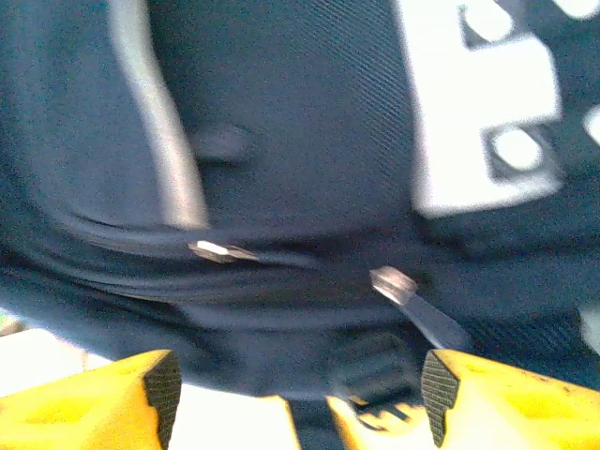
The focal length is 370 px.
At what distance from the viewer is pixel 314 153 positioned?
15.0 centimetres

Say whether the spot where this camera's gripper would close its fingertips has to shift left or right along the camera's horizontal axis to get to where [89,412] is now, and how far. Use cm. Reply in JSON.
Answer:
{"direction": "left", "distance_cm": 3.8}

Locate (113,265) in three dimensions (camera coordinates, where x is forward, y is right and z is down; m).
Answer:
(0.161, -0.082, 0.016)

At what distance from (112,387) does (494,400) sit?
0.235 ft

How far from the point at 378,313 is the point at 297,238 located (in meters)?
0.045

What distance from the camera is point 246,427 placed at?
0.225 m

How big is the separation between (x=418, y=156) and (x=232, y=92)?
8.3cm

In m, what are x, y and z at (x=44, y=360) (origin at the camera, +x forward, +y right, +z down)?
(0.284, -0.199, 0.102)

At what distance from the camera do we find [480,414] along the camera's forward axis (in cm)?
6.8

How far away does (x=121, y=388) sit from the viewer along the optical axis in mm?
71

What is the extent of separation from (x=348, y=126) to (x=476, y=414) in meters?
0.112

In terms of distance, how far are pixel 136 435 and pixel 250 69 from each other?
5.50 inches

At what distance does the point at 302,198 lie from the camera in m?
0.148

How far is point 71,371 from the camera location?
274 mm

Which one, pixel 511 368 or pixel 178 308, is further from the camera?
pixel 178 308

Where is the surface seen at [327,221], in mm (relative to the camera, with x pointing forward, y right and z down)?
(146, 11, -3)

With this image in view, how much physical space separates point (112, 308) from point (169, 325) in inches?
1.09

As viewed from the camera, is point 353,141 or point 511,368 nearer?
point 511,368

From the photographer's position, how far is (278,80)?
0.156 meters

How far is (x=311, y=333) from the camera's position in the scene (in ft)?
0.504

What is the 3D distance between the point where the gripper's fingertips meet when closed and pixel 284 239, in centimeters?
6.3

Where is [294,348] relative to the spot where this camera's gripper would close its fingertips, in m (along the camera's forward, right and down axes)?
(0.062, -0.003, 0.015)

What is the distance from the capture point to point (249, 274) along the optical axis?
0.149 metres

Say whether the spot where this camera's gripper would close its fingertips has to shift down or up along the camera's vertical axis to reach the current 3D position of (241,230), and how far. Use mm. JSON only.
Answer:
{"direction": "up", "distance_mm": 35}
